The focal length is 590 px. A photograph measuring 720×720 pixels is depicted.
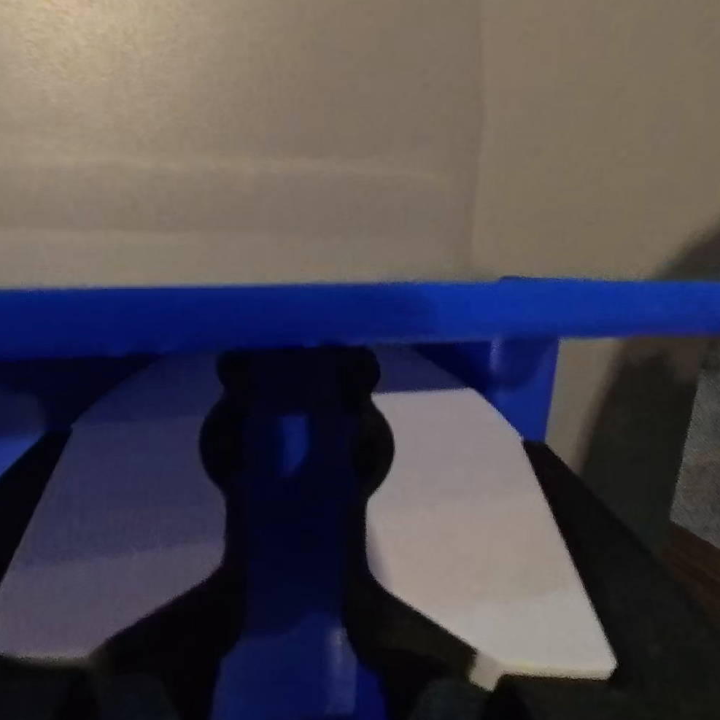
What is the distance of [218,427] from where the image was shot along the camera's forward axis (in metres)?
0.096

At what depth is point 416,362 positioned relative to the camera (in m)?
0.115

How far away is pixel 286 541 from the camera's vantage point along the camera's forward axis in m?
0.168

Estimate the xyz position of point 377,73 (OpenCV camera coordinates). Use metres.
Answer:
(0.003, -0.070, 0.148)

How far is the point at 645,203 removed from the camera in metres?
0.186

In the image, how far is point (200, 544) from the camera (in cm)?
7.2

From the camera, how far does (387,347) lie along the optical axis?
0.118 meters

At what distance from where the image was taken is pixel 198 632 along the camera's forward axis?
67 millimetres

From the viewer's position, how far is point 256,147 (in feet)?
0.463

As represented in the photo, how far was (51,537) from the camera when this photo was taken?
2.77 inches
